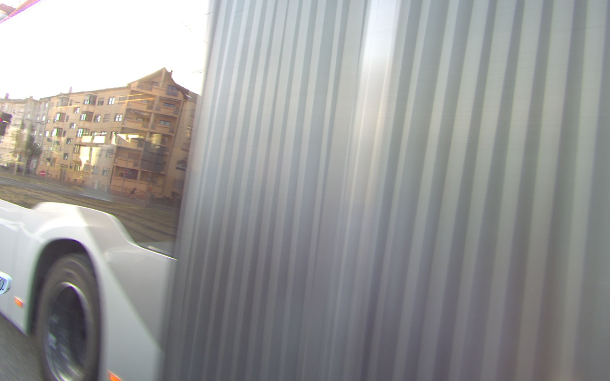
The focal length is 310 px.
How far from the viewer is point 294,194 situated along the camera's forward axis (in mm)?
1185

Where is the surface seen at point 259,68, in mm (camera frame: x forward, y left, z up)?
(1299, 194, 519)

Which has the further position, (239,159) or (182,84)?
(182,84)

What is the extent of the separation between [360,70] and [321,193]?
446 mm

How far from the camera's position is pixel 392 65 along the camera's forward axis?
3.54 ft

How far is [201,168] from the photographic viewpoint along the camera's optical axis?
1283 millimetres

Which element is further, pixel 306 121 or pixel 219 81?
pixel 219 81

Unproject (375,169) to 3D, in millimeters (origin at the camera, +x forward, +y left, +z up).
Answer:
(1013, -223, 92)

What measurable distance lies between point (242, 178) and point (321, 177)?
0.36 m

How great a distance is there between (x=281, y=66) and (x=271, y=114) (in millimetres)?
181

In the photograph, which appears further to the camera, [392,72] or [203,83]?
[203,83]

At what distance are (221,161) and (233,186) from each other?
17 cm

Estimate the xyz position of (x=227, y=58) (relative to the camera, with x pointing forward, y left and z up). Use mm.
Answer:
(1235, 311, 533)

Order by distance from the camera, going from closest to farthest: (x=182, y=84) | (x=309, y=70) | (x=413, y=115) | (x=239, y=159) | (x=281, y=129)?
(x=413, y=115) → (x=309, y=70) → (x=281, y=129) → (x=239, y=159) → (x=182, y=84)

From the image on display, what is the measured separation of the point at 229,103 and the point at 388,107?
2.07ft

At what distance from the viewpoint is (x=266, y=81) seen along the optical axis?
1.25 meters

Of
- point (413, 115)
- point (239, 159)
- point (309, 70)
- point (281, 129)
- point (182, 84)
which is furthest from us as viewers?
point (182, 84)

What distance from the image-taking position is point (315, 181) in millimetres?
1151

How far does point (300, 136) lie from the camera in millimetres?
1142

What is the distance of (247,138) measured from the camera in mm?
1351

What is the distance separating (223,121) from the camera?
4.33 feet

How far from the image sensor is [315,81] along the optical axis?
45.6 inches

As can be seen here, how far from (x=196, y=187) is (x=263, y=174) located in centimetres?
27
